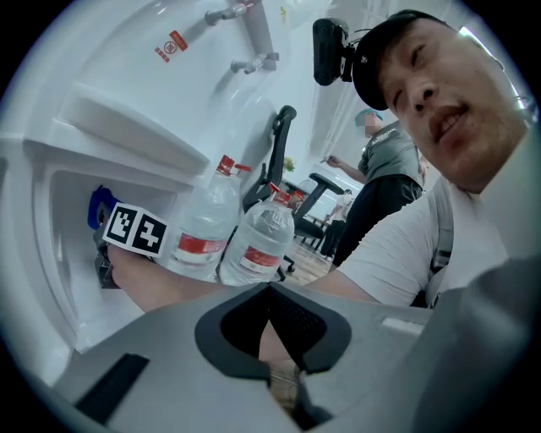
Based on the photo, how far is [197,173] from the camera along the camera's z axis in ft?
0.70

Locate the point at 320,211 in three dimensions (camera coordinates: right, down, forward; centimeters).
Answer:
(156.0, -14.9, 377.8)

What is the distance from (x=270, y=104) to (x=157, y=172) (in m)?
0.96

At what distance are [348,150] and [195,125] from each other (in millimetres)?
4325

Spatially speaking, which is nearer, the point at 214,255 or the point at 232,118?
the point at 232,118

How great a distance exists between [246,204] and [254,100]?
61.1cm

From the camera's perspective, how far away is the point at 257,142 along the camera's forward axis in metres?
0.86

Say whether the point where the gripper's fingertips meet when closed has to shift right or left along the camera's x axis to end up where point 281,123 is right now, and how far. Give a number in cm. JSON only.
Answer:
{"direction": "right", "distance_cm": 6.5}

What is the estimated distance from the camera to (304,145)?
2.39 metres

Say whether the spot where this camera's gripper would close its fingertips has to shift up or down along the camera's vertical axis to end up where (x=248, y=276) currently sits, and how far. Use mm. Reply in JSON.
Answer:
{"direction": "down", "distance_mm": 207}

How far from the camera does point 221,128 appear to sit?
0.22 m

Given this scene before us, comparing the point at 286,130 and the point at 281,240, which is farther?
the point at 286,130

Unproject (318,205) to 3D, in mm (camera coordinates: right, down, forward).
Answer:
(1484, -306, 3793)

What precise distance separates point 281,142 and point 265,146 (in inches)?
11.89

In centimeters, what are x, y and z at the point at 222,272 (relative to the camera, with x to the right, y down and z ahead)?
(-21.8, 26.3, 54.1)

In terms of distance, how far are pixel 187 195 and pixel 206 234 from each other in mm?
152

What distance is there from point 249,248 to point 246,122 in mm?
699

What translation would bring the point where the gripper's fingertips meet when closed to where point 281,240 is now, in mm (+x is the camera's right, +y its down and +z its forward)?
(37, 49, 411)

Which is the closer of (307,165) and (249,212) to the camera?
(249,212)

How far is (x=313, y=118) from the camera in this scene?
6.648 feet

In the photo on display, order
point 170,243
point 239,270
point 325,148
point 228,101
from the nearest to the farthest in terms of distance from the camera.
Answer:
point 228,101 < point 170,243 < point 239,270 < point 325,148

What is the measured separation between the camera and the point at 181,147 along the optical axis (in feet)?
0.43

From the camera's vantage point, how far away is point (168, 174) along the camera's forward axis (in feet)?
0.53

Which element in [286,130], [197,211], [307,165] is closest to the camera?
[197,211]

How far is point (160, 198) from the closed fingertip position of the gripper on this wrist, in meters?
0.28

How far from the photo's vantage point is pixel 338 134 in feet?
8.37

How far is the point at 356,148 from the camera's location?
302.5 centimetres
